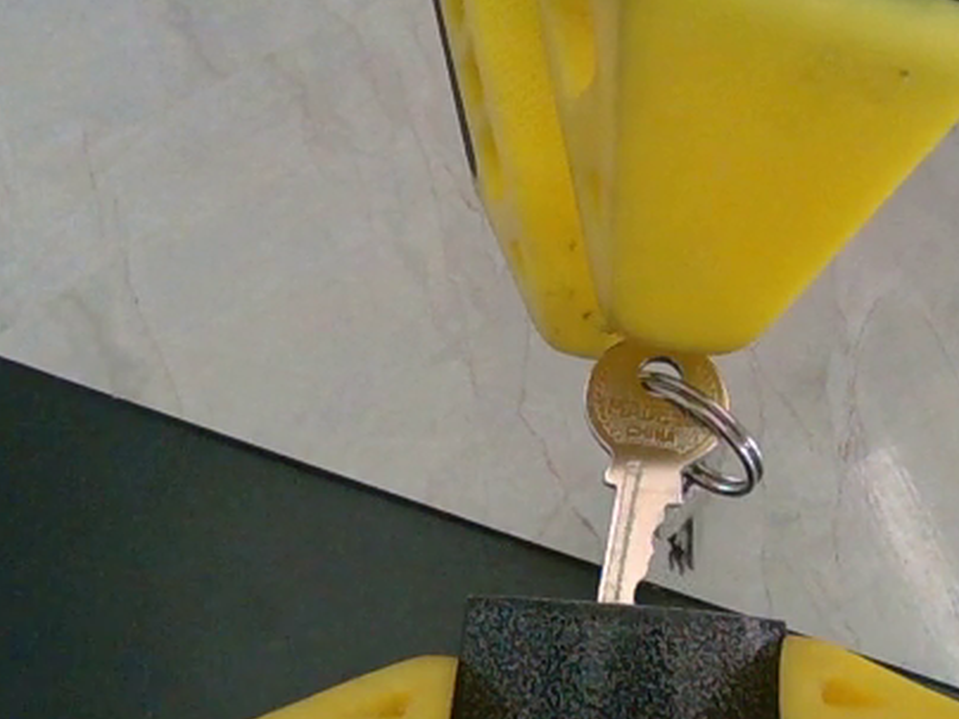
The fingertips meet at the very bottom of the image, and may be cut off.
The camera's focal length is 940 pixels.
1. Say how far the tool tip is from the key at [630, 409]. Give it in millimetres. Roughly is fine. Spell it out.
Thirty-three millimetres.
